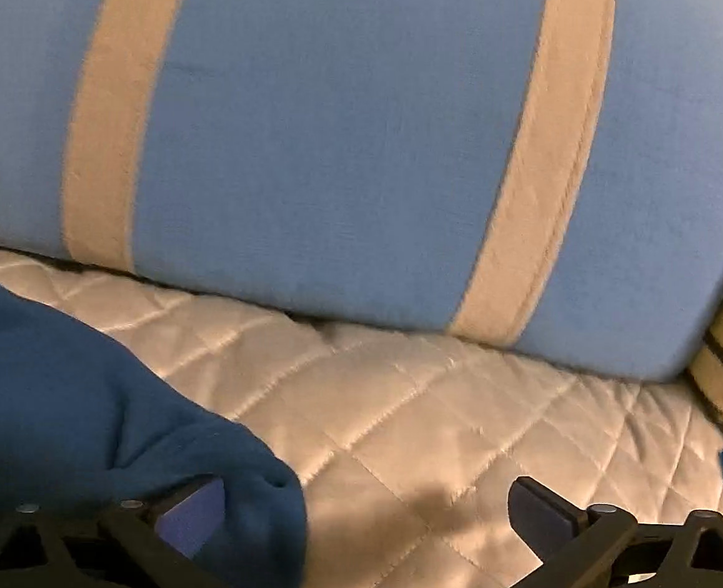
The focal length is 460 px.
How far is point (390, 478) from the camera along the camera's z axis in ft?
0.514

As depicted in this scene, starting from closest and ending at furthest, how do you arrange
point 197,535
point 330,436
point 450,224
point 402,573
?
point 197,535 → point 402,573 → point 330,436 → point 450,224

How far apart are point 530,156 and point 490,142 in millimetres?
21

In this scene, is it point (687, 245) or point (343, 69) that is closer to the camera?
point (343, 69)

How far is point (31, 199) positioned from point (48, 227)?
0.019 meters

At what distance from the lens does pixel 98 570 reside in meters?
0.070

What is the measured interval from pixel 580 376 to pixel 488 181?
0.448 feet

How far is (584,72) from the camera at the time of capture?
7.94 inches

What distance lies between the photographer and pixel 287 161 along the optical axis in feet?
0.681

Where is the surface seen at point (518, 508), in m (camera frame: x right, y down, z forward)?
(0.044, 0.059, 0.116)

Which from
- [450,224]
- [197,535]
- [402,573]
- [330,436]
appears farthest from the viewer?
[450,224]

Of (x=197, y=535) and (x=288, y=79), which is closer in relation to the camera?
(x=197, y=535)

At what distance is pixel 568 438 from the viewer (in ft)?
0.664

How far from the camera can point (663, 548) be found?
6.9 cm

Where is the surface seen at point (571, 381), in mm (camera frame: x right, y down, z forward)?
(124, 48, 254)

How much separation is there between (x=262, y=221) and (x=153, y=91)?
8.5 cm

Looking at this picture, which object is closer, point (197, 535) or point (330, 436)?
point (197, 535)

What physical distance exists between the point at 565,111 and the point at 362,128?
101 mm

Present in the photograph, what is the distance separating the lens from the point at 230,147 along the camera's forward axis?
0.204 meters

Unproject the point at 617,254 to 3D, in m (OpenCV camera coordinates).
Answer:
(0.140, -0.026, 0.231)

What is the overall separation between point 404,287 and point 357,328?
3.1cm

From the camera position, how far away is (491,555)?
0.451 feet

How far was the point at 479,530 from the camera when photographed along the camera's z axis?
0.476 feet
